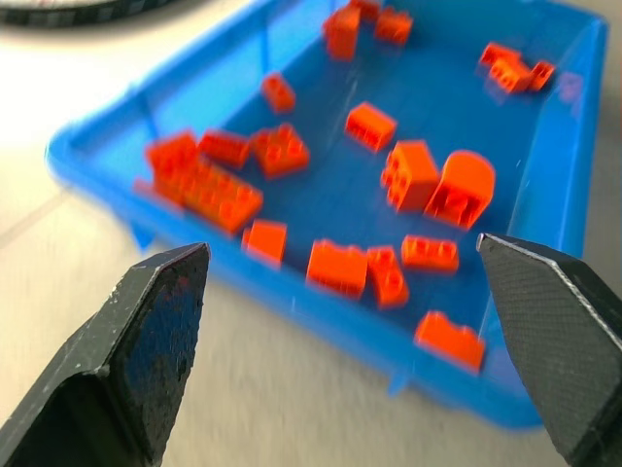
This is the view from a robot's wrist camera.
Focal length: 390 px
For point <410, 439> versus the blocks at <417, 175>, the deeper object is the blocks at <417, 175>.
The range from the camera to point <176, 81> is 21.3 cm.
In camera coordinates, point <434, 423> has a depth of 17.6 cm.
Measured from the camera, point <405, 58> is 34.4 cm away.
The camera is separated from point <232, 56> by 25.0 cm.
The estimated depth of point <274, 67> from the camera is 29.5 cm.
